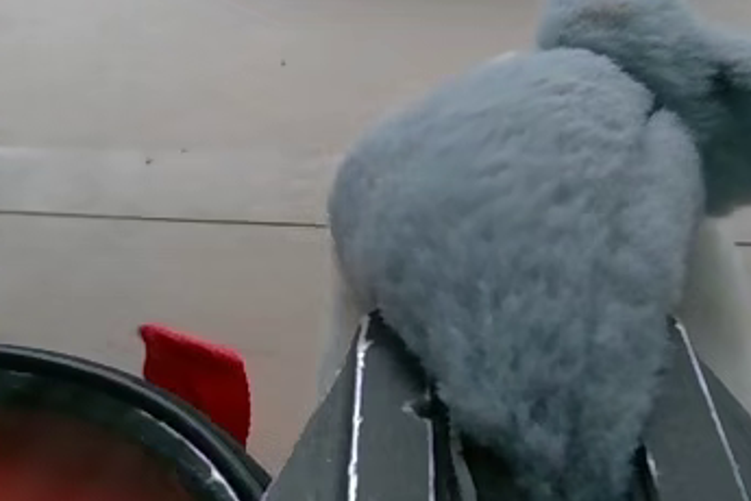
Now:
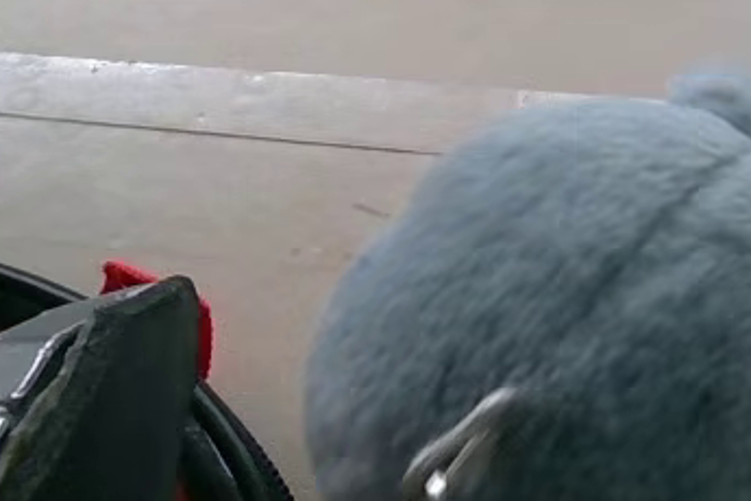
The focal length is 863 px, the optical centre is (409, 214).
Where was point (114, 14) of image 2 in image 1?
[165, 100]
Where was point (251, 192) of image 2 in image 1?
[312, 283]
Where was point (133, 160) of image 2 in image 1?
[195, 255]
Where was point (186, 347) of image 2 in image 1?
on the gripper
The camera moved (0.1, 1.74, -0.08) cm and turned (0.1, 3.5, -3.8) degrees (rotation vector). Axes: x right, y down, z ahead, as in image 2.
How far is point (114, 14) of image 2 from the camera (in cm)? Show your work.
Same point in image 1: (165, 100)
Lens distortion: small
With the camera's turn undone = (165, 100) rotated by (-0.1, -3.5, 3.8) degrees = (115, 81)
Shift in y = 81 − 14 = 67 px
Pixels from centre = 81 − 214 = -133 px
Depth = (focal length × move down − pixels from centre × move ahead) ÷ shift = (863 × 1.74 − (-133) × (-0.08)) ÷ 67 = (1501.62 − 10.64) ÷ 67 = 1490.98 ÷ 67 = 22.3 cm
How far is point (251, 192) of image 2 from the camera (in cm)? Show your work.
Same point in image 1: (312, 283)
Lens distortion: small
With the camera's turn undone = (312, 283) rotated by (-0.1, -3.5, 3.8) degrees = (254, 277)
Shift in y = 277 − 192 = 85 px
Pixels from centre = 277 − 214 = 63 px
Depth = (focal length × move down − pixels from centre × move ahead) ÷ shift = (863 × 1.74 − 63 × (-0.08)) ÷ 85 = (1501.62 − (-5.04)) ÷ 85 = 1506.66 ÷ 85 = 17.7 cm
